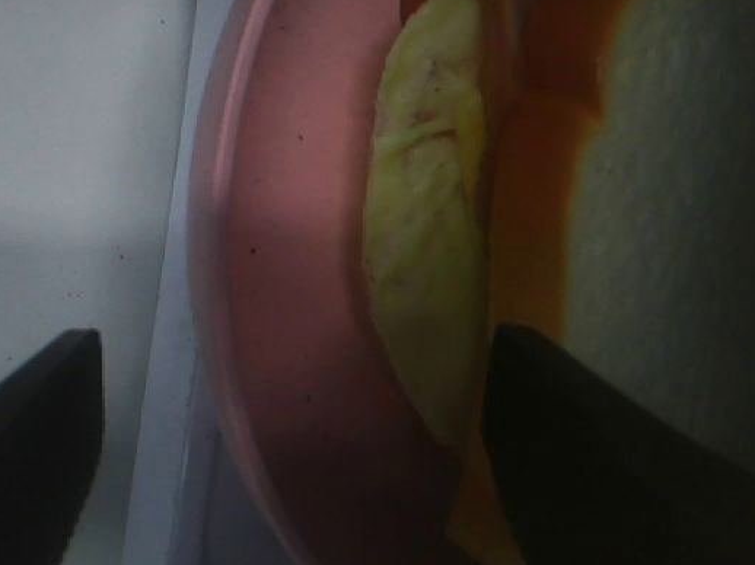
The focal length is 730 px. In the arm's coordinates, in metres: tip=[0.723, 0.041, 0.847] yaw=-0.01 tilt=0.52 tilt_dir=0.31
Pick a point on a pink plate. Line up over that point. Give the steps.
Pink plate: pixel (349, 478)
Going straight down, the gripper lands at: (122, 239)
Gap right in the image ≈ 0.030 m
Gap up in the image ≈ -0.044 m
Image right, in the arm's axes = (cos(yaw), sin(yaw)) = (cos(-0.01), sin(-0.01)) = (1.000, -0.010)
Image up, in the arm's axes = (-sin(yaw), cos(yaw)) = (0.010, 1.000)
Move = gap right · image right + gap up · image up = 0.030 · (1.000, -0.010) + (-0.044) · (0.010, 1.000) = (0.030, -0.044) m
New position = tip + move = (0.723, 0.041) + (0.030, -0.044) = (0.753, -0.003) m
Length of the move = √(0.030² + (-0.044)²) = 0.053 m
Lined up before moving (within 0.02 m)? 0.053 ≥ 0.02, so no
